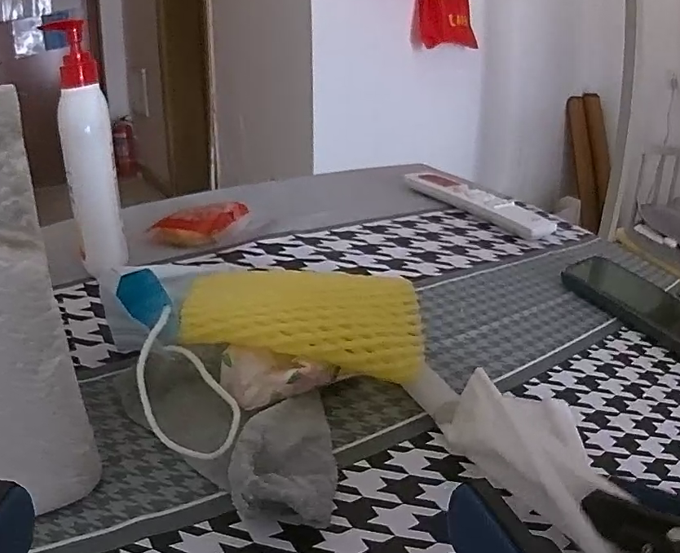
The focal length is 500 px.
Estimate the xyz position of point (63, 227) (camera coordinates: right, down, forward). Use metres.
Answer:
(-0.276, -0.056, 0.452)

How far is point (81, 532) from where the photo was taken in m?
0.158

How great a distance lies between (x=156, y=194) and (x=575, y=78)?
2.496 m

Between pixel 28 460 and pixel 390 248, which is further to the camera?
pixel 390 248

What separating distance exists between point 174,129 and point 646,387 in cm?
277.9

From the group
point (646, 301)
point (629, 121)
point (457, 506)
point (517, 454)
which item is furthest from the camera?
point (629, 121)

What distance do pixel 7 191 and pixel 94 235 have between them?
0.233 m

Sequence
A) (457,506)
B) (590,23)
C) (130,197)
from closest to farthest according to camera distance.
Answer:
(457,506) < (590,23) < (130,197)

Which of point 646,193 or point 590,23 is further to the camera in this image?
point 590,23

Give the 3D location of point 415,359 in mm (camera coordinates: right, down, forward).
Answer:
(36, 38, 230)

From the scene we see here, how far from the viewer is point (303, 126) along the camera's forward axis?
147.7cm

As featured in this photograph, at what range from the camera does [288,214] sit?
490mm

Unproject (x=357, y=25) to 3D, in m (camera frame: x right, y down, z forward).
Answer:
(0.082, -0.750, 1.377)

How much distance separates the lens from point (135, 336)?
248 mm

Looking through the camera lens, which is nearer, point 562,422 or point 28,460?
point 28,460

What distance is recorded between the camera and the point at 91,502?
0.173 m

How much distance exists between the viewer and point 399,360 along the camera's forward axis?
0.742ft

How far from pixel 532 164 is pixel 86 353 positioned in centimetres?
212.6

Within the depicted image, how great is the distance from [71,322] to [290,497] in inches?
8.51

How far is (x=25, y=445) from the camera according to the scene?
145 millimetres

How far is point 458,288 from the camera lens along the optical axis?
1.211 feet

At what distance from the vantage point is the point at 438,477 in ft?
0.670

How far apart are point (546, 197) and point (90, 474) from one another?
2360mm
